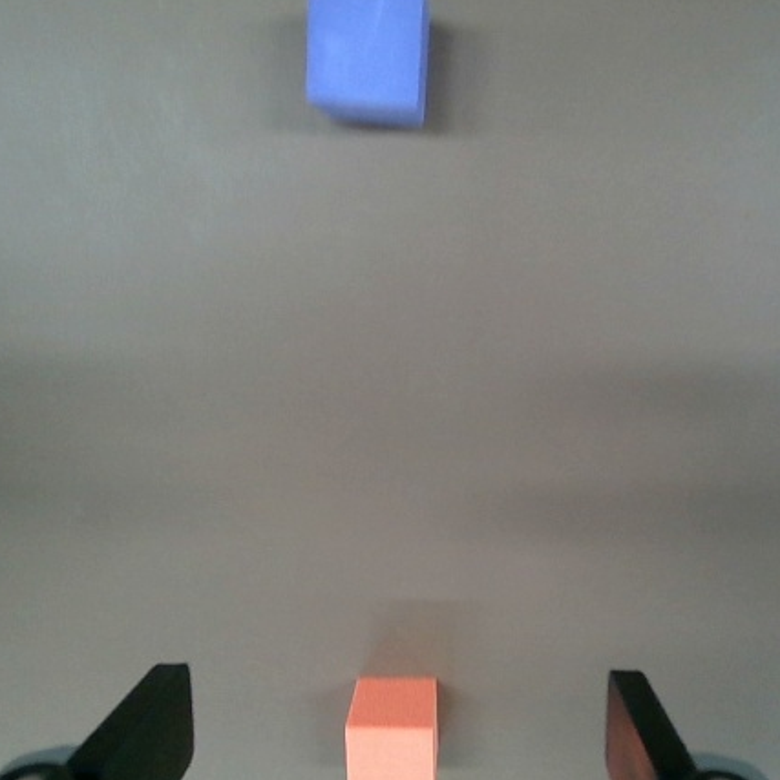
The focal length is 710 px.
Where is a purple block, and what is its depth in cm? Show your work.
Position in the image: (368, 52)
Edge pixels: (307, 56), (428, 56)
Size in pixels = 428 − 307 = 121 px
Physical size ≈ 6.3 cm
Distance = focal length × physical size ÷ size in pixels = 710 × 6.3 ÷ 121 = 37.0 cm
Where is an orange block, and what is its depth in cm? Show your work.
Position in the image: (395, 740)
Edge pixels: (346, 740), (437, 742)
Size in pixels = √((437 − 346)² + (742 − 740)²) = 91 px
Physical size ≈ 6.2 cm
Distance = focal length × physical size ÷ size in pixels = 710 × 6.2 ÷ 91 = 48.4 cm
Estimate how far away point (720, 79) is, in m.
0.421
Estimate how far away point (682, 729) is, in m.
0.542
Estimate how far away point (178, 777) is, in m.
0.143
